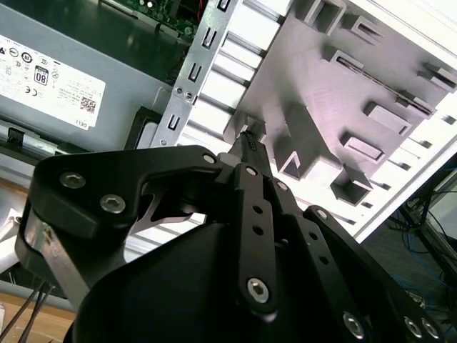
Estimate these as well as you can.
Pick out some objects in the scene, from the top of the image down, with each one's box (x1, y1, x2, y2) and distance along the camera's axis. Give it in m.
gray plastic panel: [237, 0, 455, 178]; 0.334 m
gray plastic panel: [0, 1, 171, 151]; 0.196 m

